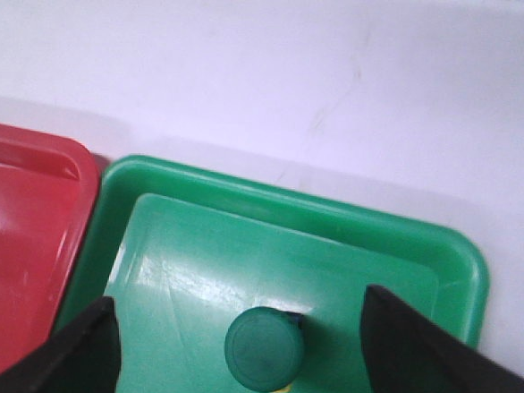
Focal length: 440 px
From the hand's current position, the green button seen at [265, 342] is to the right.
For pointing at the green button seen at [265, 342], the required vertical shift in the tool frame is down.
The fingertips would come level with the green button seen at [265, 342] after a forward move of 7.2 cm.
